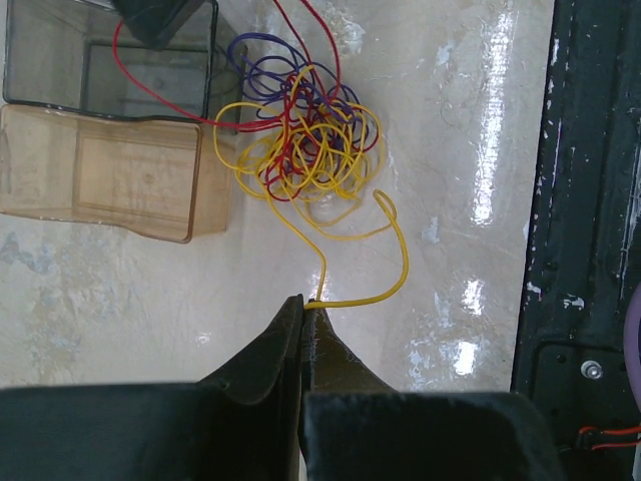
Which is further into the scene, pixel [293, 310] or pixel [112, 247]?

That would be pixel [112, 247].

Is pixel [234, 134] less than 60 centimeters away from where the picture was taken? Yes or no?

yes

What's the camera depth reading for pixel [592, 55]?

26.6 centimeters, roughly.

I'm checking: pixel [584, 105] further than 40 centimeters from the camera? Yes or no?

no

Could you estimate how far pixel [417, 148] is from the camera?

Depth: 29.5 centimeters.

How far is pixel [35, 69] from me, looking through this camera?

The depth is 29.6 centimeters.

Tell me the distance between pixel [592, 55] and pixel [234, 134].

Looks like 26.4 centimeters.

